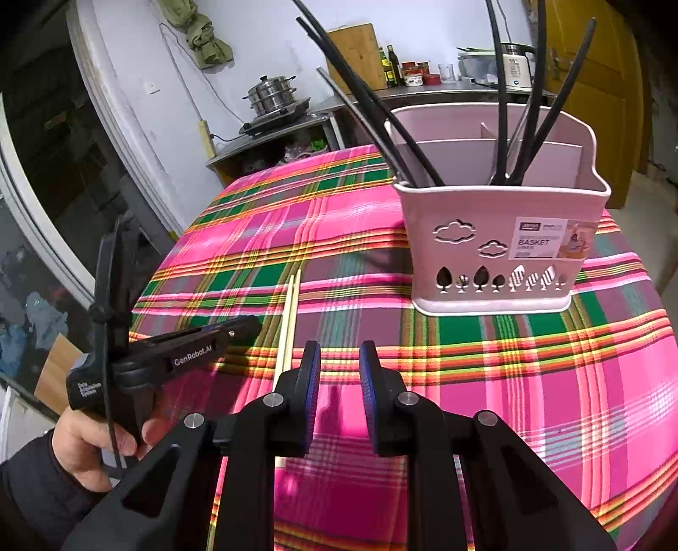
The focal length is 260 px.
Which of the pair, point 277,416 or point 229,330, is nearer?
point 277,416

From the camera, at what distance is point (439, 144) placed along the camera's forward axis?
145mm

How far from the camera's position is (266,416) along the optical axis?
0.233 ft

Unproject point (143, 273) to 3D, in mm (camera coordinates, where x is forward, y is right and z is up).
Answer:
(2103, -1958, 115)

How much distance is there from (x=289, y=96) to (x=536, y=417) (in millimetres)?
1538

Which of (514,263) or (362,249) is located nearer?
(514,263)

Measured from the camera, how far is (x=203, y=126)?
3.662 feet

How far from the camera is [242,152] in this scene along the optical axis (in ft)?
4.43

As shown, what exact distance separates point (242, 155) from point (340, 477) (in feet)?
5.40

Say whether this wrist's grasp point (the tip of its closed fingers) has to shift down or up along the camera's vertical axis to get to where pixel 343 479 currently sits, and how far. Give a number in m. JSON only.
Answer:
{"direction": "down", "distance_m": 0.091}

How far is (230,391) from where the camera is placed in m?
0.21

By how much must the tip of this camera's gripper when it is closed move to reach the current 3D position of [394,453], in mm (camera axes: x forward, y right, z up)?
(-62, 16, -15)

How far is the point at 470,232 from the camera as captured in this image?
140mm

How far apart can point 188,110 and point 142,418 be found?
5.112ft

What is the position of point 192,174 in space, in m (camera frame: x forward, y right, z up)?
(1.164, -0.787, 0.599)

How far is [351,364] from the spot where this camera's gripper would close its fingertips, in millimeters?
70

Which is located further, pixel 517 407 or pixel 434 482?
pixel 517 407

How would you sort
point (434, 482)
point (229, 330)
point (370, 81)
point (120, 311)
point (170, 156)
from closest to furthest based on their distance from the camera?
point (434, 482) → point (120, 311) → point (229, 330) → point (170, 156) → point (370, 81)

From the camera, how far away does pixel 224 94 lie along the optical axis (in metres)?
1.29

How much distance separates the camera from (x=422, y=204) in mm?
135

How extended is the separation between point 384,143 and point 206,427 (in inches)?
6.34

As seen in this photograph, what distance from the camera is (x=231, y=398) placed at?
0.666ft

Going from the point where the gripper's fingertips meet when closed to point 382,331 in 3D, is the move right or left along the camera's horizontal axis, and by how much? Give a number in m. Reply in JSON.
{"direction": "right", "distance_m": 0.035}

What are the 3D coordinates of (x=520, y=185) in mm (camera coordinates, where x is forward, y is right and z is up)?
(114, 104, 57)

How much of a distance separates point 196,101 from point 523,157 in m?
1.66

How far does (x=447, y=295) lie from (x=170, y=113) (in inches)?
59.64

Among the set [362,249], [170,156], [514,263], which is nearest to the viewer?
[514,263]
